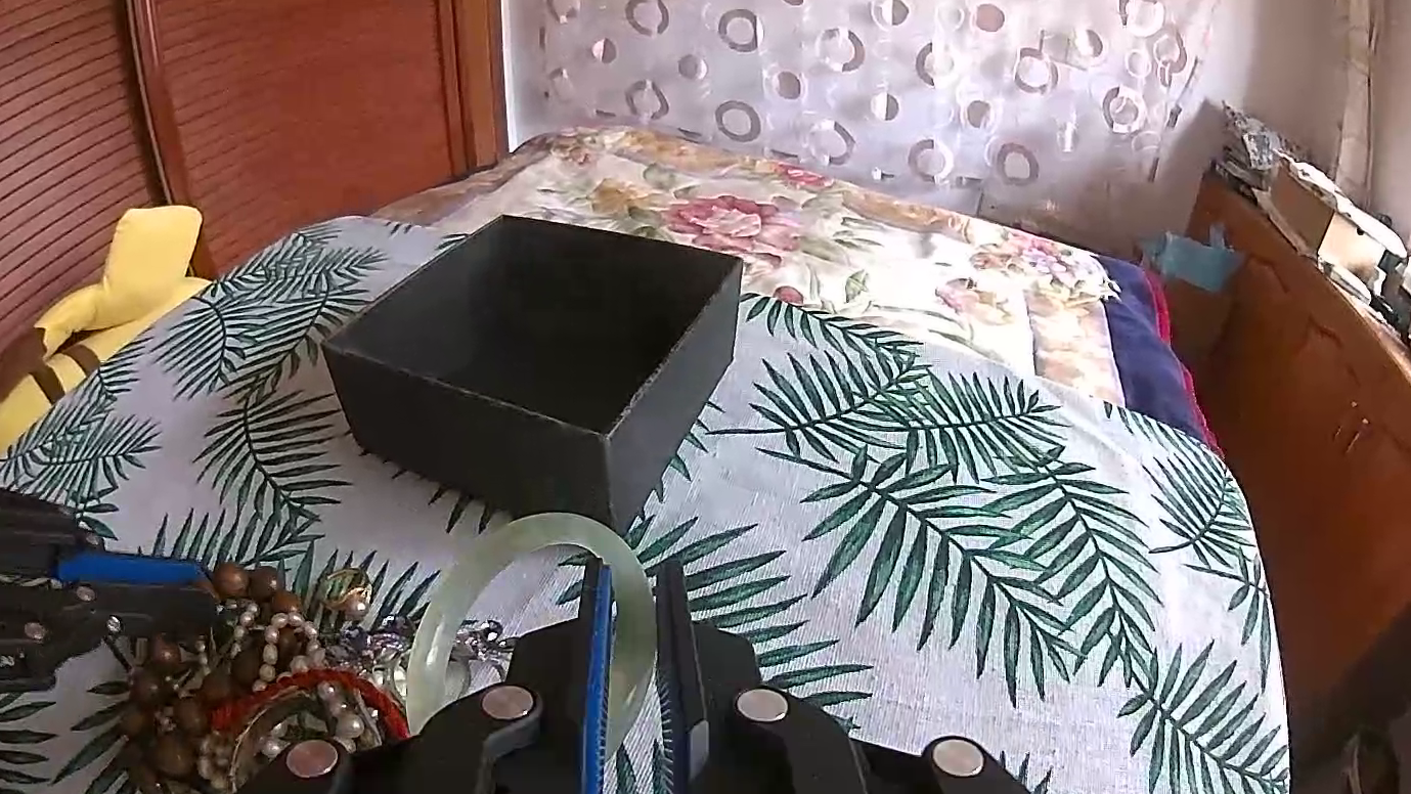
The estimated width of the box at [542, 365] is 0.153 m.
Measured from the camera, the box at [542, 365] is 0.298 m away.
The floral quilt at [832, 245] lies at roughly 1.060 m from the camera.
